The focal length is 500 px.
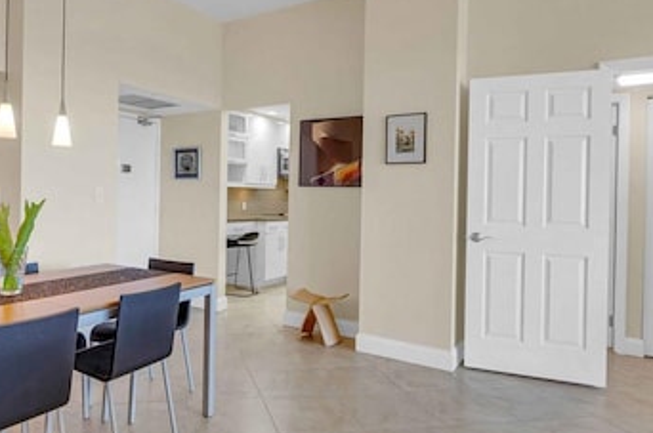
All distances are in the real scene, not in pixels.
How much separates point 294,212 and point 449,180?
1.54 metres

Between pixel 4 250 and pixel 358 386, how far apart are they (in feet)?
7.66

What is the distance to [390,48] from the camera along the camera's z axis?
3992 millimetres

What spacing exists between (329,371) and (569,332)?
1.60 meters

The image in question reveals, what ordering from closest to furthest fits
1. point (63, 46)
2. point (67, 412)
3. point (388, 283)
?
1. point (67, 412)
2. point (63, 46)
3. point (388, 283)

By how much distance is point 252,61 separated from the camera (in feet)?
16.4

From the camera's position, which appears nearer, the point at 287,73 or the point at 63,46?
the point at 63,46

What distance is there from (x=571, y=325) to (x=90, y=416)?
311 centimetres

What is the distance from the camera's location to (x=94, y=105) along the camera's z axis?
3629 millimetres

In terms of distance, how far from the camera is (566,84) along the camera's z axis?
12.1 feet

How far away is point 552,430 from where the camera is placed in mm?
3026

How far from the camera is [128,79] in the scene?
3.97 m

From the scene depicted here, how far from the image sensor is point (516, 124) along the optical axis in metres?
3.79

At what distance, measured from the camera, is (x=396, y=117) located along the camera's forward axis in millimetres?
3985

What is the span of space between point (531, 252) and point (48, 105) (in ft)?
11.7

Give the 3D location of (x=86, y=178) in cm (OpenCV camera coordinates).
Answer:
(-189, -30, 360)

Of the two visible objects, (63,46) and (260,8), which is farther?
(260,8)

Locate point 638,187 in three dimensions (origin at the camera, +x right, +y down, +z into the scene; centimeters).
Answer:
(236, -24, 450)

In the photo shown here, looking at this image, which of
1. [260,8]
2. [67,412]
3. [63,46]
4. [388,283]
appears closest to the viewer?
[67,412]

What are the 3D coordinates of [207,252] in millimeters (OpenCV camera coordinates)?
(-1318, 384, 5224)

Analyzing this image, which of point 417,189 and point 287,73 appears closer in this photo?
point 417,189

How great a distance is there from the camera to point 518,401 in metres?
3.40

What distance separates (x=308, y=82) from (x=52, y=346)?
363 centimetres
